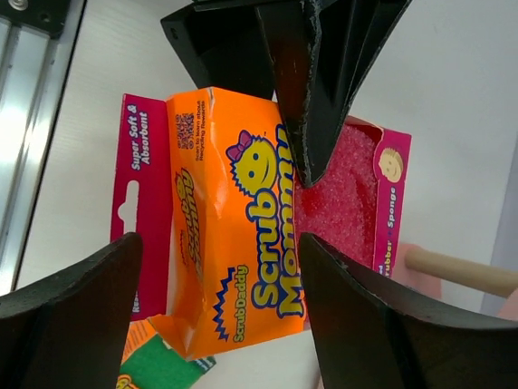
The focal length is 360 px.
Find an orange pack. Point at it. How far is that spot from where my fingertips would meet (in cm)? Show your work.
Where the fingertips would meet: at (219, 237), depth ≈ 14.9 cm
Orange pack: at (239, 290), depth ≈ 13.3 cm
Ahead = object depth − fingertip depth = 13.3 − 14.9 = -1.6 cm
Right of the fingertips ≈ 0.8 cm
Down from the fingertips ≈ 1.8 cm
Distance = √(ahead² + right² + down²) = √((-1.6)² + 0.8² + 1.8²) = 2.5 cm
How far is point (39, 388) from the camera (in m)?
0.066
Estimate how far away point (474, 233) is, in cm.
57.9
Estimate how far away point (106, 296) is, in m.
0.099
